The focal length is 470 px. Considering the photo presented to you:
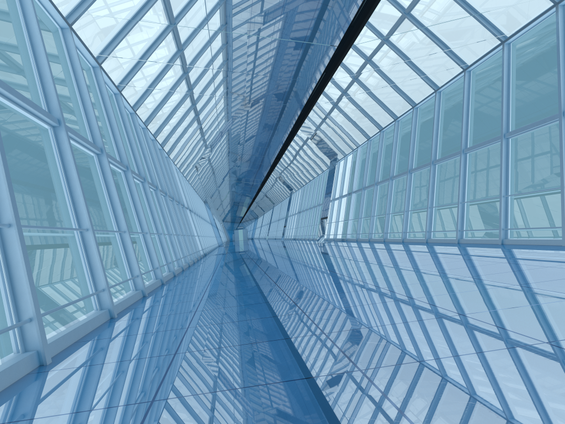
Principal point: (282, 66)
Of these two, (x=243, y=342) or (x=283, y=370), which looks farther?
(x=243, y=342)

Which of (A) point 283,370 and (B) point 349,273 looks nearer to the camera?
(A) point 283,370

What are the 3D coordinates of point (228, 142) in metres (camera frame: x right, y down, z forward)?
(-1.97, 2.77, 16.94)

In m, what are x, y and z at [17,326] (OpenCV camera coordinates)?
(-1.74, 1.71, 3.07)

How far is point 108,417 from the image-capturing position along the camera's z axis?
6.73ft

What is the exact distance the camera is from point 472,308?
3527 millimetres

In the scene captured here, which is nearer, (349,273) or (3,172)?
(3,172)

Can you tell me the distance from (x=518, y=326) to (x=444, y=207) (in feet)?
104

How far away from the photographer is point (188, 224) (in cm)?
2040

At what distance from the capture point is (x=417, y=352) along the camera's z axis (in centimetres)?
253

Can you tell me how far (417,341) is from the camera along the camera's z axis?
9.06ft

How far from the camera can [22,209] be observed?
83.5 ft

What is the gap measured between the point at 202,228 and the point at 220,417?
22.1 metres

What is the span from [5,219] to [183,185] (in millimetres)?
20652

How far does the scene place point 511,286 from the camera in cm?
435

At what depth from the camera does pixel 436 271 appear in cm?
611

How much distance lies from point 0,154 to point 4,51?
36740 millimetres

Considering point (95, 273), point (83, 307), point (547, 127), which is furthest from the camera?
point (547, 127)

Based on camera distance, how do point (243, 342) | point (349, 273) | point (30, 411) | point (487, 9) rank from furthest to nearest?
point (487, 9)
point (349, 273)
point (243, 342)
point (30, 411)

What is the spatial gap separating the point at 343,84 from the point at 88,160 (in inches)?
678

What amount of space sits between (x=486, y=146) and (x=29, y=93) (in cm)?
2966

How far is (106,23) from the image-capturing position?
26.1 ft

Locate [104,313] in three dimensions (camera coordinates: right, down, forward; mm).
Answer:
(-1862, 2580, 4873)
